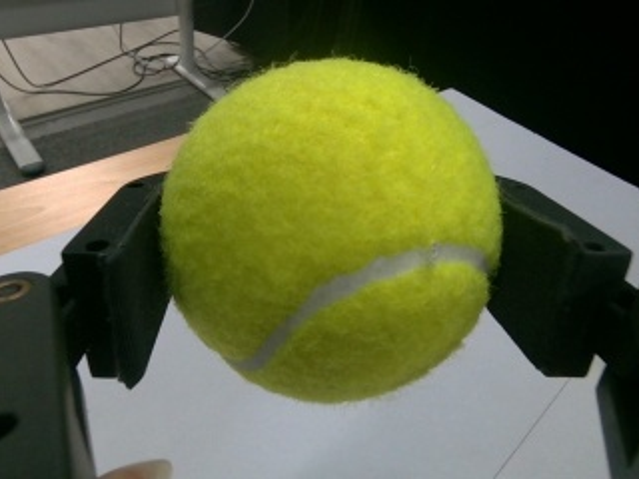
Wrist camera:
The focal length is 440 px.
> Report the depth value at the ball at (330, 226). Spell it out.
seven centimetres
